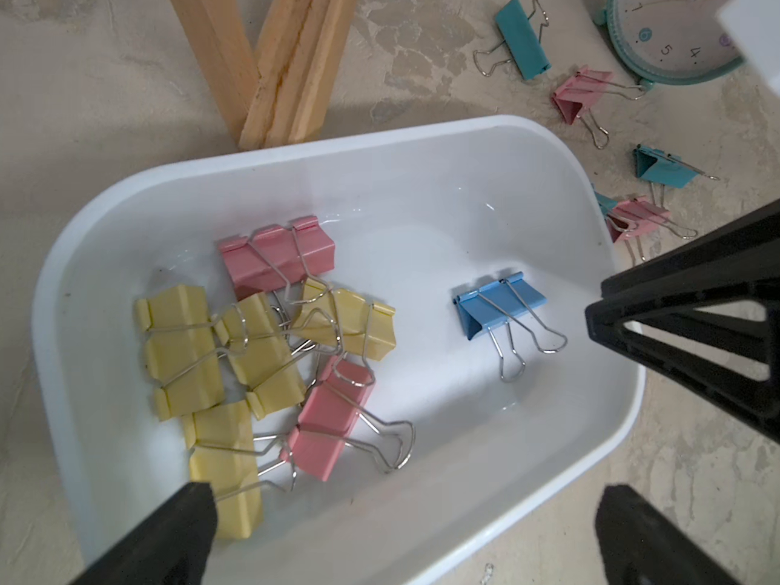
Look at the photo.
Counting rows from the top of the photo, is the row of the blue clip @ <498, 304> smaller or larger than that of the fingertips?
smaller
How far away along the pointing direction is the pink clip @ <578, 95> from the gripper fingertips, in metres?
about 0.280 metres
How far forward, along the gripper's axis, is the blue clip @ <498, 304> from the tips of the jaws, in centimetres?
about 14.8 centimetres
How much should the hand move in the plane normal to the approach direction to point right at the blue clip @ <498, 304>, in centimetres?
right by 5.2 centimetres, then down by 3.8 centimetres
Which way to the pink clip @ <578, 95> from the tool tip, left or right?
right
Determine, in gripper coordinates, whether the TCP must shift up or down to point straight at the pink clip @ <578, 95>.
up
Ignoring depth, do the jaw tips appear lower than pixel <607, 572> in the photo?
no
